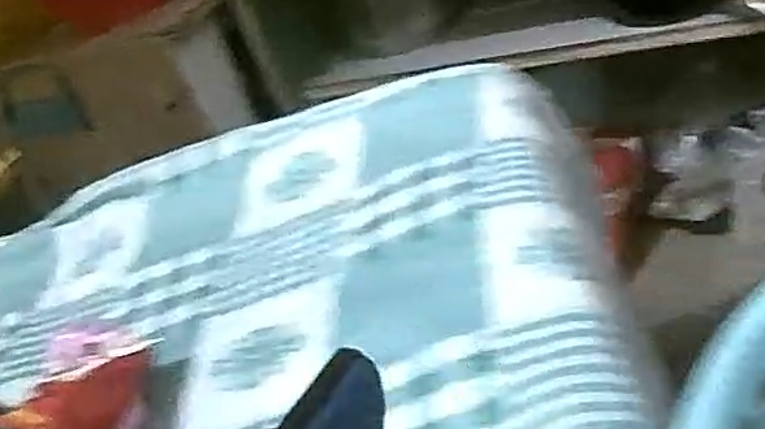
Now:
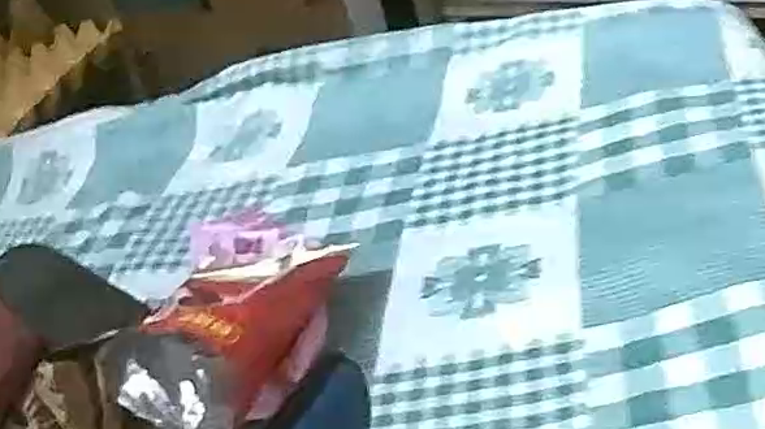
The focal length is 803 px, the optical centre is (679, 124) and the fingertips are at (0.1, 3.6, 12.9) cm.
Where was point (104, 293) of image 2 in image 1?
out of view
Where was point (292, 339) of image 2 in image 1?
[109, 424]
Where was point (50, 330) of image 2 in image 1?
out of view
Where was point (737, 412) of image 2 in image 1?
out of view
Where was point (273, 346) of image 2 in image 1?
out of view
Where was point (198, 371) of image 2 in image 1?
out of view
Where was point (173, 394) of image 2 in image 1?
out of view
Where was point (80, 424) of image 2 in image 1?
out of view
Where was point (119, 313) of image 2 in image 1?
out of view
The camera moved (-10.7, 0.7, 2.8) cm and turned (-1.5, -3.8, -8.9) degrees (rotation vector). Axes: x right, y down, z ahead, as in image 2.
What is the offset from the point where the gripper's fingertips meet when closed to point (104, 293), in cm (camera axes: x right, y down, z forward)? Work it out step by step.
In image 1: out of view, so can't triangulate
Depth: about 24.8 cm
Right of the camera: about -22.4 cm
Down from the camera: about 6.6 cm
From the fingertips = (right, down, depth) - fingertips = (-22.4, 6.6, 24.8) - (0.1, 3.6, 12.9) = (-22.5, 3.0, 11.9) cm
Between the fingers? no
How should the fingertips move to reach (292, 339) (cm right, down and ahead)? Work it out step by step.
In image 1: (109, 424)
Lens distortion: too large to triangulate
Depth: about 25.5 cm
Right of the camera: about -13.8 cm
Down from the camera: about 7.7 cm
From the fingertips = (right, down, depth) - fingertips = (-13.8, 7.7, 25.5) - (0.1, 3.6, 12.9) = (-13.9, 4.1, 12.6) cm
Between the fingers? no
